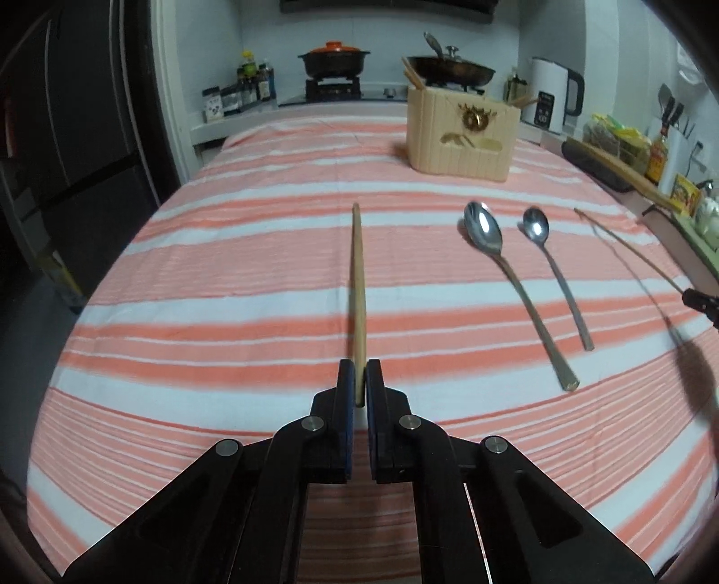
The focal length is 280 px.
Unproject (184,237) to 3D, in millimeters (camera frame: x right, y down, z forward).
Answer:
(-194, -67, 266)

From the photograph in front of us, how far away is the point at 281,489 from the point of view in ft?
0.164

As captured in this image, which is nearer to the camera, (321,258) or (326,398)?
(326,398)

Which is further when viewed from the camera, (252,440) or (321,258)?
(321,258)

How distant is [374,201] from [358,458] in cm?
26.0

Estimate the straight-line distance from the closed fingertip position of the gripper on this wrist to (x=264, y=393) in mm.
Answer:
60

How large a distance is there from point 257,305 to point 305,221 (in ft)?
0.382

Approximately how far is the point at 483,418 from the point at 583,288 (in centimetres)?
18.2

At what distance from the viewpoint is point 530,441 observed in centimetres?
11.9

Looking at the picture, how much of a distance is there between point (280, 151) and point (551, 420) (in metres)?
0.548

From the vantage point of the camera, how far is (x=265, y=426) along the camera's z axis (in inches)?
5.27

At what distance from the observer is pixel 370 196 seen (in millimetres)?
308

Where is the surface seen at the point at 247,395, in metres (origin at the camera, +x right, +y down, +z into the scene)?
(-0.064, 0.058, 0.147)

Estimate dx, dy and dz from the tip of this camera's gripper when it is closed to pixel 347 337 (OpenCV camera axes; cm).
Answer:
(-0.6, -0.9, 4.6)

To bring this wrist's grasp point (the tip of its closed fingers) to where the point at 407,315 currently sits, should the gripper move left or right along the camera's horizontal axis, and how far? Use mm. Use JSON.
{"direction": "right", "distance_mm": 35}

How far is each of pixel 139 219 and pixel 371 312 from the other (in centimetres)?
93.0

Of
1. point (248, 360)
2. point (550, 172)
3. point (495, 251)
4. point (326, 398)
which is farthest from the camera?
point (550, 172)

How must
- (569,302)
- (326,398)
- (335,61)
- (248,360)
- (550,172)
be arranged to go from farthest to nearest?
1. (335,61)
2. (550,172)
3. (569,302)
4. (248,360)
5. (326,398)

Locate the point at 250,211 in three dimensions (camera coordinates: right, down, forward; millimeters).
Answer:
(-123, -100, 296)

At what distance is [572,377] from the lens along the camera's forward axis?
0.469ft

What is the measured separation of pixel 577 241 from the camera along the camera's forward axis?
25.9cm

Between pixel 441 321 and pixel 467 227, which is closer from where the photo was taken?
pixel 441 321

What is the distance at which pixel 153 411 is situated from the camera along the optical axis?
132 mm

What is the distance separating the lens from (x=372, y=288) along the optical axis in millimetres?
206

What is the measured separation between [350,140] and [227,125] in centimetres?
38.3

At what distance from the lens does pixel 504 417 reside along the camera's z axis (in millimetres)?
132

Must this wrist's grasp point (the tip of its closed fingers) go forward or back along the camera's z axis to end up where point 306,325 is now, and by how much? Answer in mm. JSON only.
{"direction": "forward", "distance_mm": 52}
